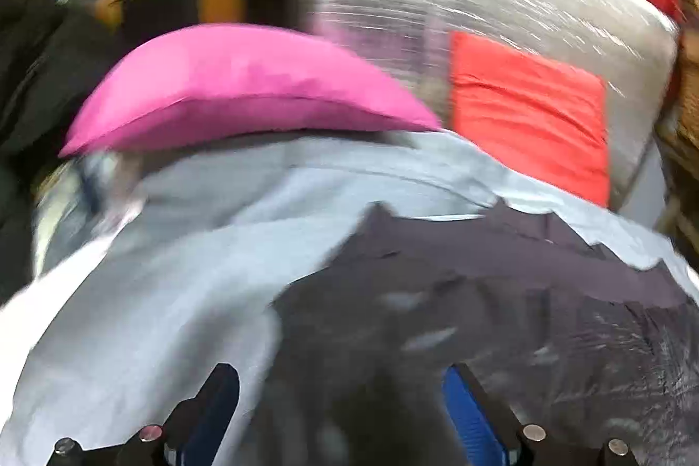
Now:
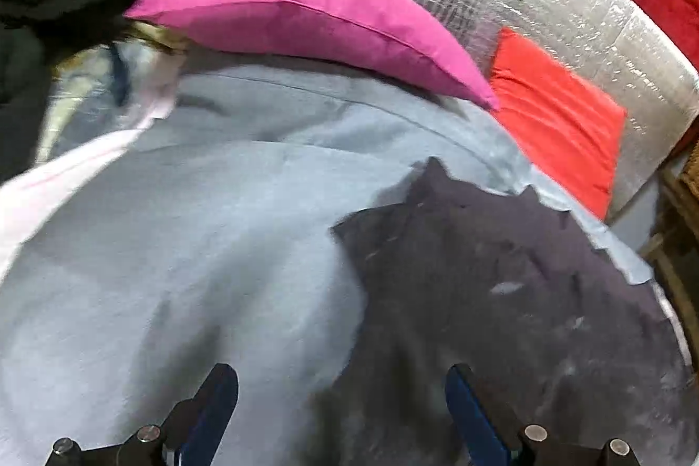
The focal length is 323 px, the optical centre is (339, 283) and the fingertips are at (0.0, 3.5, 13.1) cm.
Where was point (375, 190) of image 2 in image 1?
[318, 252]
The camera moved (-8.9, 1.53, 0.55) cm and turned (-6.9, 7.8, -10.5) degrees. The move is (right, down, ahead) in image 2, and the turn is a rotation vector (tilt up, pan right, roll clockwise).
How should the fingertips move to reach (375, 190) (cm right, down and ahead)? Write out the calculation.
Match in image 1: (318, 252)
Lens distortion: small
With the camera's turn undone = (318, 252) rotated by (6.9, -7.8, 10.5) degrees = (282, 204)
Disparity in x = 282 - 375 = -93 px
Pixels from centre = 282 - 339 = -57 px
Depth = (focal length × move right - pixels from centre × move ahead) / disparity = (323 × (-8.9) - (-57) × 0.55) / (-93) = (-2874.7 - (-31.35)) / (-93) = -2843.35 / (-93) = 30.6 cm
Right of the camera ≈ 3.5 cm
Down from the camera ≈ -9.1 cm
Offset = (right, down, depth) - fingertips = (3.5, -9.1, 30.6) - (0.0, 3.5, 13.1) = (3.5, -12.6, 17.5) cm
Would the fingertips close on that exact spot? no
